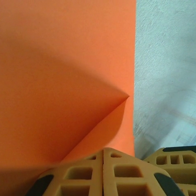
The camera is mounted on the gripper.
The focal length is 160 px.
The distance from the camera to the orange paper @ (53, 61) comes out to 0.050 m.
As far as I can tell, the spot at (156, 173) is 0.063 m from the camera.
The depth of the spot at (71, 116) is 0.066 m.
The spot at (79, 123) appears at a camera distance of 0.071 m.
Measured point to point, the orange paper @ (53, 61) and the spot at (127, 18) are 0.038 m apart.
